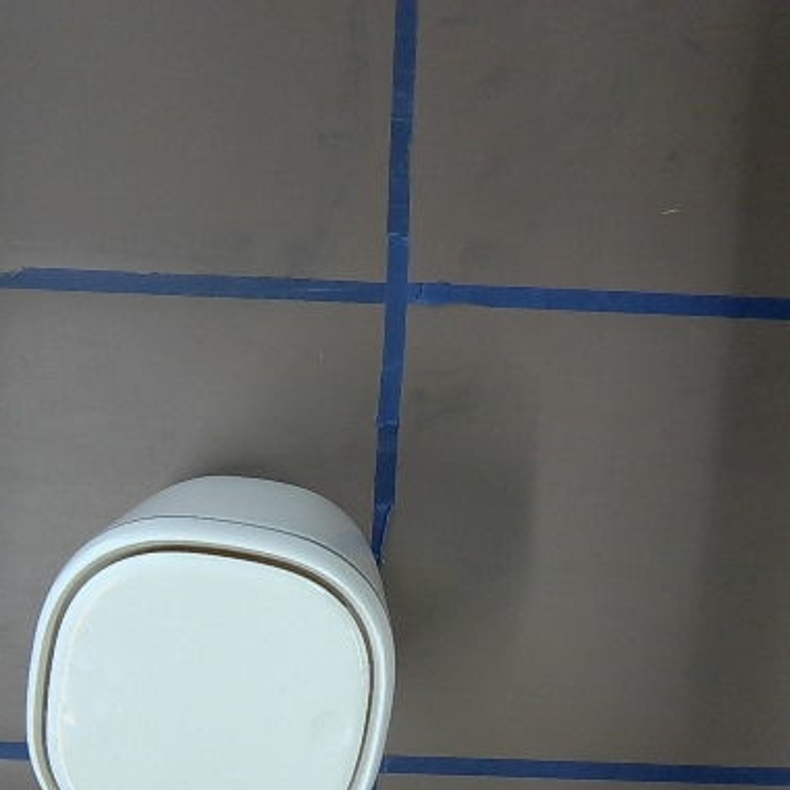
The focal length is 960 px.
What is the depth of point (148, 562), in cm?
33.3
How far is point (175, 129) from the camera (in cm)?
43.0
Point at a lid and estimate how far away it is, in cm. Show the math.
Pixel: (206, 691)
Opposite edges: (46, 697), (366, 711)
Size in pixels = √((366 − 46)² + (711 − 697)²) = 320 px
Real size ≈ 11.4 cm
Depth = focal length × real size ÷ size in pixels = 960 × 11.4 ÷ 320 = 34.2 cm
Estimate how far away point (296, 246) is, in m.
0.44
